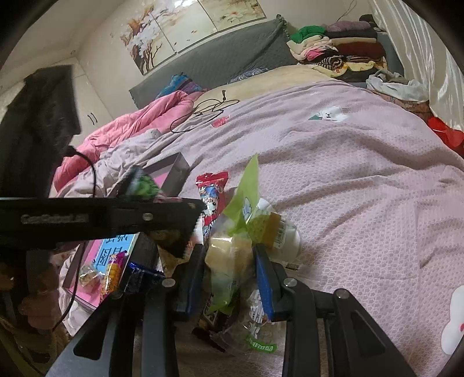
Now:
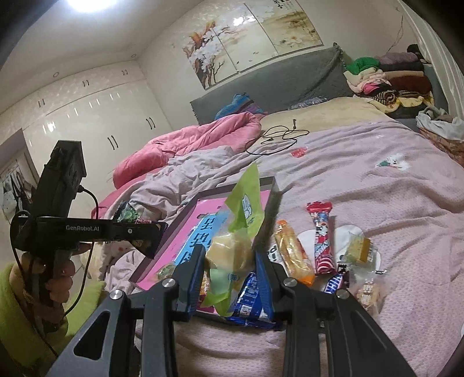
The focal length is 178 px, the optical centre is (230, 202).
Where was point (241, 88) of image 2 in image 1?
[179, 69]
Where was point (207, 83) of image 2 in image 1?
[145, 68]
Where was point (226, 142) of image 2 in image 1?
[155, 125]
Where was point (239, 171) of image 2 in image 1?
[160, 152]
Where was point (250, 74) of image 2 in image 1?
[187, 54]
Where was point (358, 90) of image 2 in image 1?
[301, 57]
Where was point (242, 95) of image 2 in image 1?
[180, 75]
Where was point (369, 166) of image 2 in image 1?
[294, 123]
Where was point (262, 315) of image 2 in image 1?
hidden
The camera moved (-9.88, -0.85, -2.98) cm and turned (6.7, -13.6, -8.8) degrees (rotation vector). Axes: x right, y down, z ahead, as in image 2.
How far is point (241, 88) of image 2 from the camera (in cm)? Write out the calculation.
Same point in image 1: (179, 69)
Lens distortion: too large to triangulate
Depth by eye ≈ 190.9 cm
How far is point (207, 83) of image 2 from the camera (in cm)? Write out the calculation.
Same point in image 1: (145, 68)
Lens distortion: too large to triangulate
Depth by eye ≈ 218.5 cm
